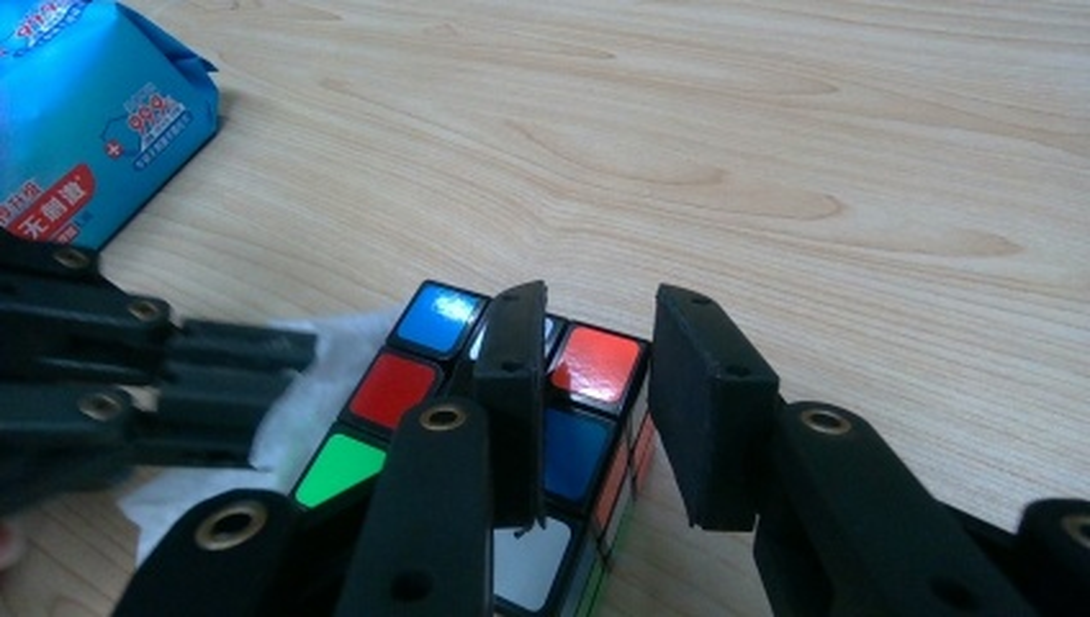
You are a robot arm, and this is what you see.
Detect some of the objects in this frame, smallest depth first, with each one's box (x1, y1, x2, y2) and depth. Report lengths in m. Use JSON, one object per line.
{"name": "rubik's cube", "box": [293, 280, 656, 614], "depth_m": 0.105}
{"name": "blue tissue pack", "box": [0, 0, 219, 249], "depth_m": 0.228}

